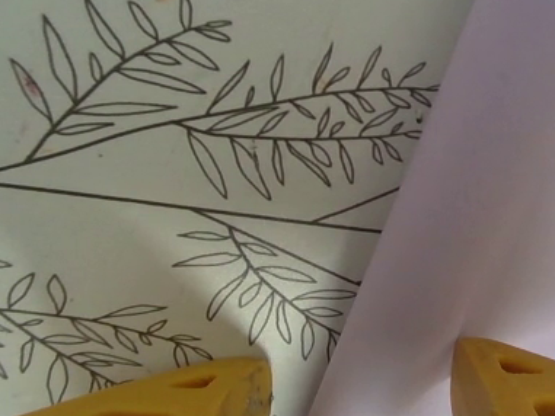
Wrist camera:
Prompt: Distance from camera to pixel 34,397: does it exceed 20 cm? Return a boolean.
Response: false

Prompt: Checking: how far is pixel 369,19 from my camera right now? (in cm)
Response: 6.2 cm

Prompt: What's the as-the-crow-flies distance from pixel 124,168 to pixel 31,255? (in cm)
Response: 1.7 cm

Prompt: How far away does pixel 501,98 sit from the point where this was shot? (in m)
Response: 0.071 m

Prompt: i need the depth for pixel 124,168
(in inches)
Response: 2.7 in

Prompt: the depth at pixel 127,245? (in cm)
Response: 7.6 cm

